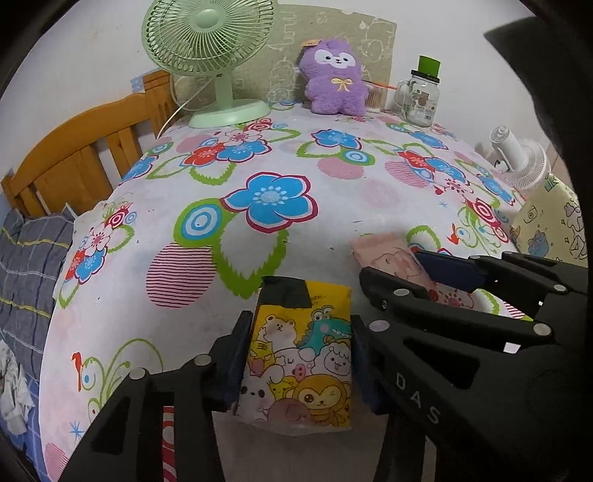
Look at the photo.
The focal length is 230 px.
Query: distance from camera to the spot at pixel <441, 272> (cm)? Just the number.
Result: 12.4
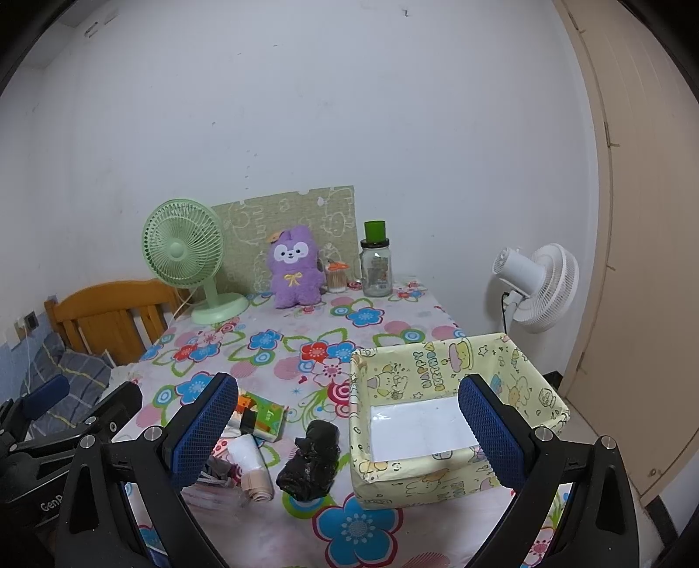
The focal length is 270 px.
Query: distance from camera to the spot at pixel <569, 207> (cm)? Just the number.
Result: 74.6
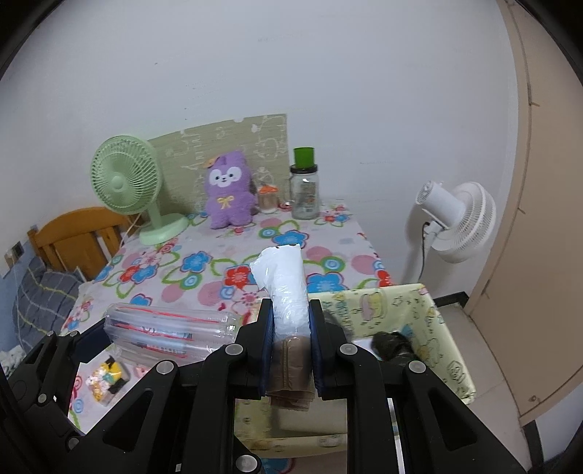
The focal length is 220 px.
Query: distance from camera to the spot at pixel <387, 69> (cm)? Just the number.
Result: 47.7
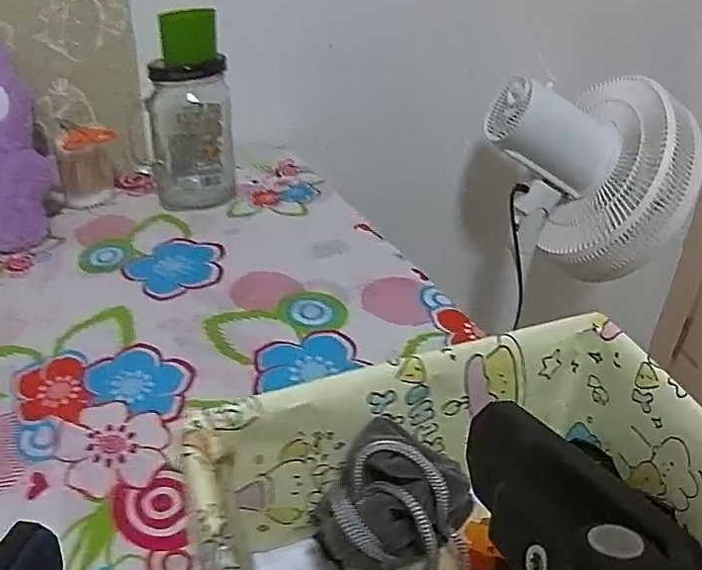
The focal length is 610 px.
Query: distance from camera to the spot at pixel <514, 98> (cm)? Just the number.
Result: 70.4
